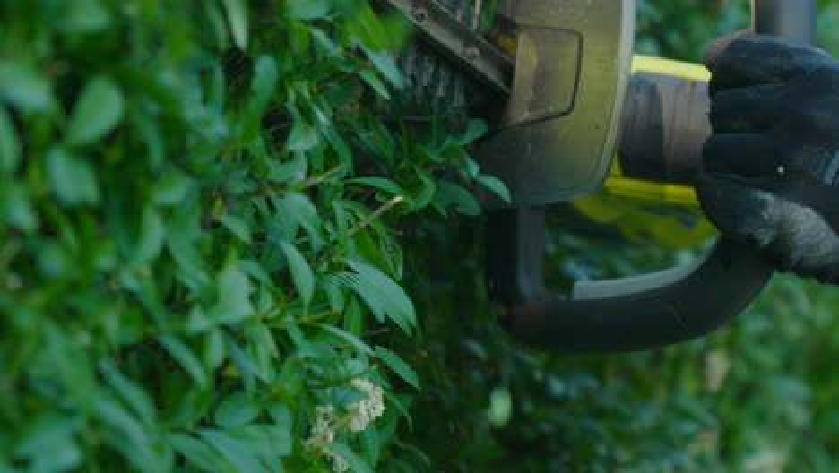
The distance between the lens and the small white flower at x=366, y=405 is 926 mm.
